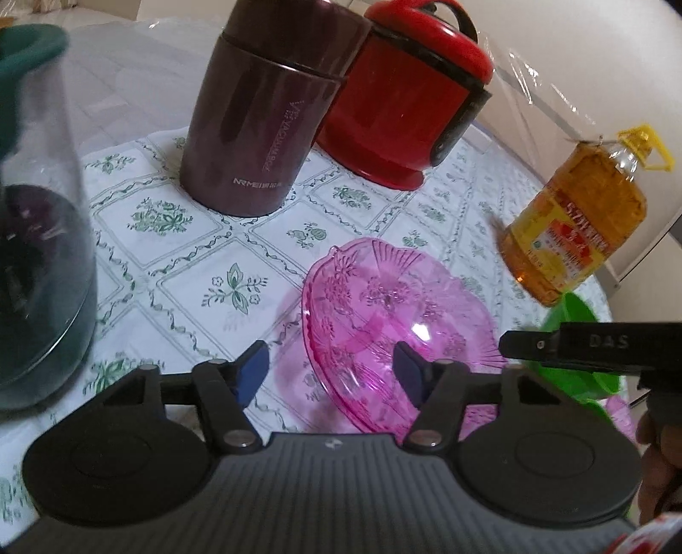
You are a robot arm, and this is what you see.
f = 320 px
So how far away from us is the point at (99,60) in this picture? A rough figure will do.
The depth of the point at (99,60) is 0.36m.

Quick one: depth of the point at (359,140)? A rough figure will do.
Along the camera's viewing axis, the point at (359,140) is 0.40m out.

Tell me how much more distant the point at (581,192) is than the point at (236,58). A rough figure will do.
In this image, the point at (581,192) is behind the point at (236,58) by roughly 0.17m.

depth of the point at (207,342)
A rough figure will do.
The point at (207,342) is at a depth of 0.18m.

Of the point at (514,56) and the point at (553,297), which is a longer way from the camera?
Of the point at (514,56) and the point at (553,297), the more remote from the camera is the point at (514,56).

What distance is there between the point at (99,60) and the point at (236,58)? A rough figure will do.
From the point at (99,60) to the point at (236,58) it is 0.46m.

